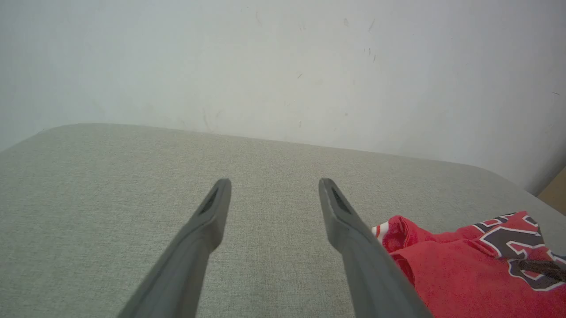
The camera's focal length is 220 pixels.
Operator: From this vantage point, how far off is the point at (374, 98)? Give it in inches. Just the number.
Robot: 24.2
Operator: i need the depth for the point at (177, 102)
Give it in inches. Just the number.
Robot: 22.7
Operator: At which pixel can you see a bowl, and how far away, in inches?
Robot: not visible
